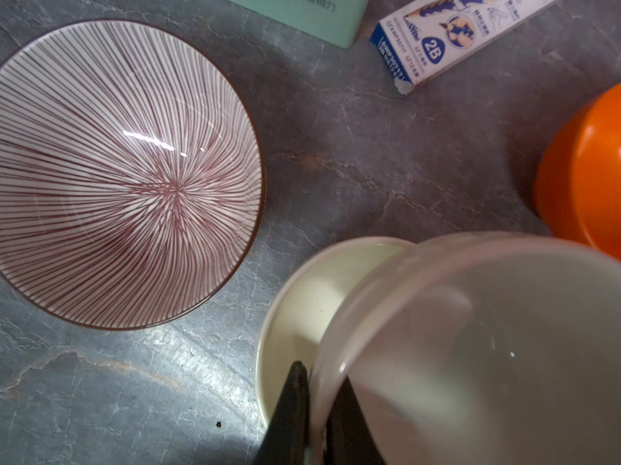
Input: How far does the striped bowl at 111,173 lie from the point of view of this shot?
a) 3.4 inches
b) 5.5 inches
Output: b) 5.5 inches
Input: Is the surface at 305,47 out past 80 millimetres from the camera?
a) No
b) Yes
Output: b) Yes
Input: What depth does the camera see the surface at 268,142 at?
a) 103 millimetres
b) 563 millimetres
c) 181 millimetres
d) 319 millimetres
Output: c) 181 millimetres
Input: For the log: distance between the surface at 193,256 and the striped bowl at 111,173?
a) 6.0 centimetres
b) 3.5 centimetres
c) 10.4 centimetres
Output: a) 6.0 centimetres
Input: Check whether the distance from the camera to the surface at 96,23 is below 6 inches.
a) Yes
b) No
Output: a) Yes
